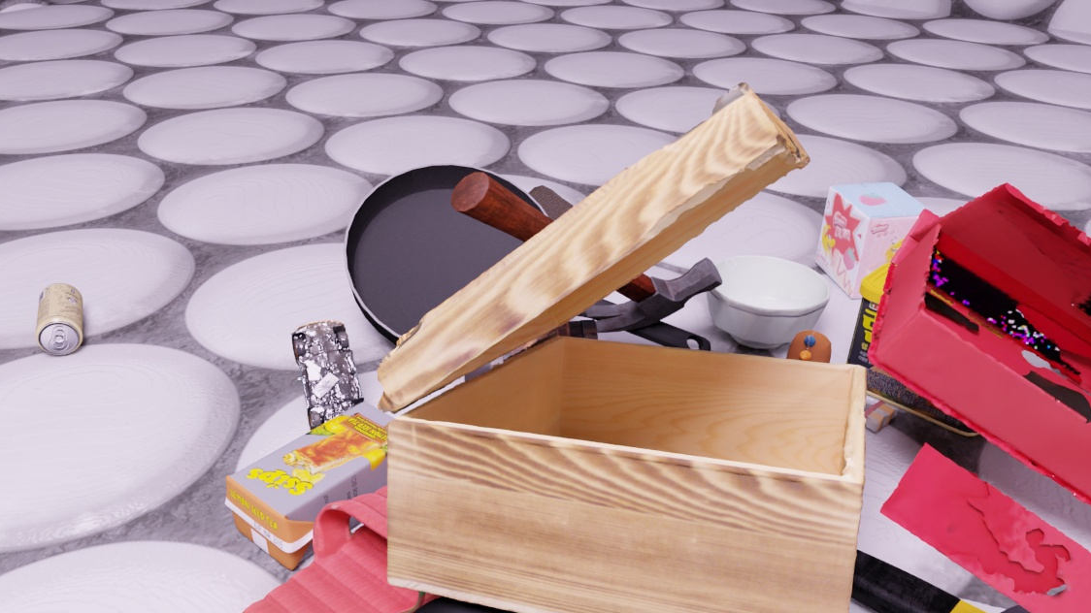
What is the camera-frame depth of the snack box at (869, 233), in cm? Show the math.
Opposite edges: (892, 182), (824, 272)
Physical size parallel to the image plane ≈ 12.0 cm
Size in the image = √((892 − 824)² + (272 − 182)²) = 113 px
Focal length ≈ 890 px
Distance = focal length × physical size ÷ size in the image = 890 × 12.0 ÷ 113 = 94.5 cm
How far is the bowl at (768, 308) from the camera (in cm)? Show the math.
Opposite edges: (707, 297), (829, 297)
Physical size parallel to the image plane ≈ 11.8 cm
Size in the image = 829 − 707 = 122 px
Distance = focal length × physical size ÷ size in the image = 890 × 11.8 ÷ 122 = 86.1 cm
